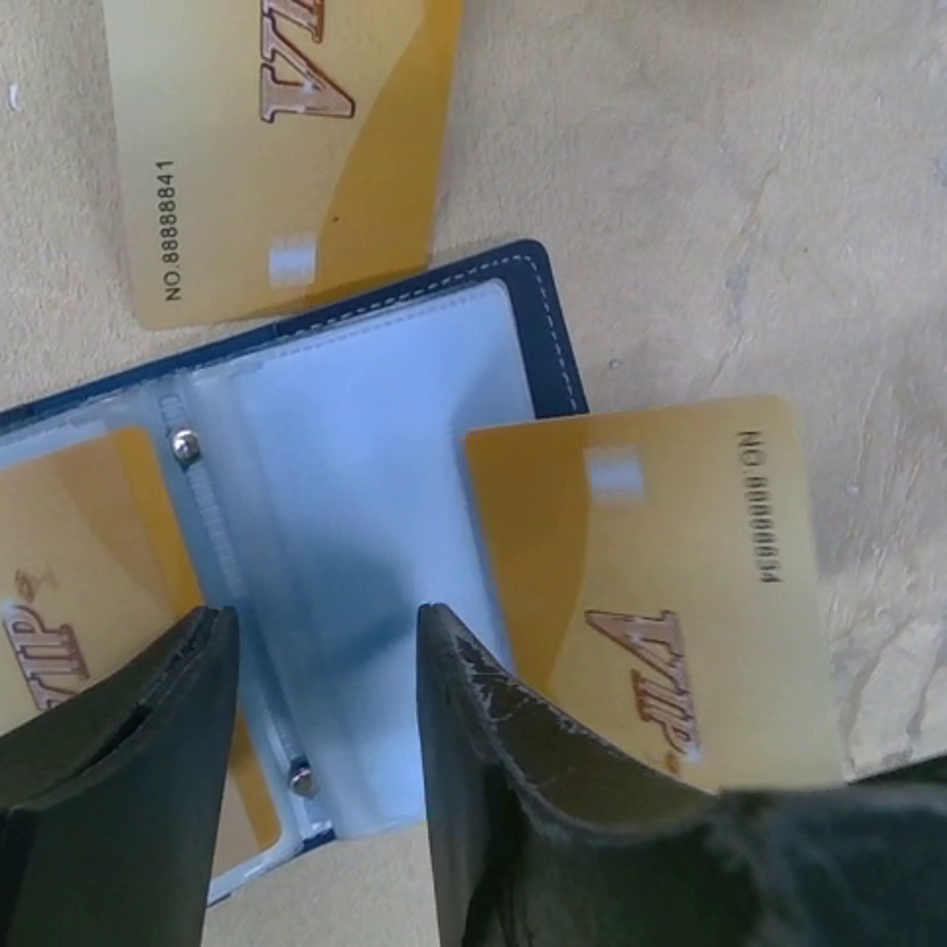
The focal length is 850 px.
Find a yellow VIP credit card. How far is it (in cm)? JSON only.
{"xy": [283, 93], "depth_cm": 14.7}
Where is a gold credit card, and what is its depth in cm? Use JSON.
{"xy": [8, 581], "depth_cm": 13.7}
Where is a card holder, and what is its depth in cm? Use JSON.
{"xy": [322, 405], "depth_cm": 15.5}
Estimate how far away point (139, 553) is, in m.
0.144
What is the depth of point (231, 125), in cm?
14.5
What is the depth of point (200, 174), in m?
0.146
